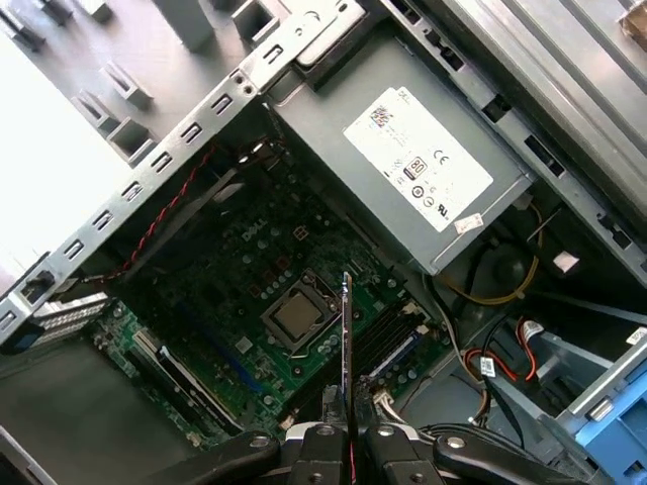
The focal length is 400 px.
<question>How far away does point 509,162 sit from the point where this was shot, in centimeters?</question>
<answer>22.1</answer>
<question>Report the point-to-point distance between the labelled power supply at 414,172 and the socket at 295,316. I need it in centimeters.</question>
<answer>18.9</answer>
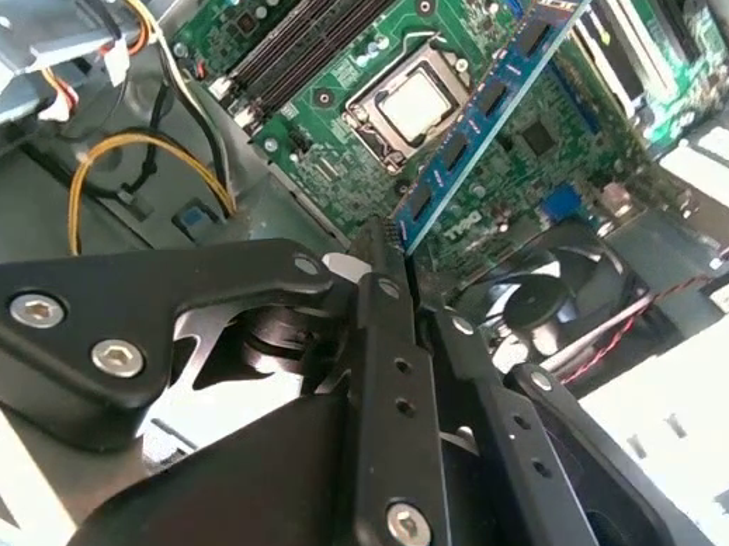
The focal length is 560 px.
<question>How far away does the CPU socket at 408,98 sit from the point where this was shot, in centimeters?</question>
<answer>32.7</answer>
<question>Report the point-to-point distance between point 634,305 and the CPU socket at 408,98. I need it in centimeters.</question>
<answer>17.1</answer>
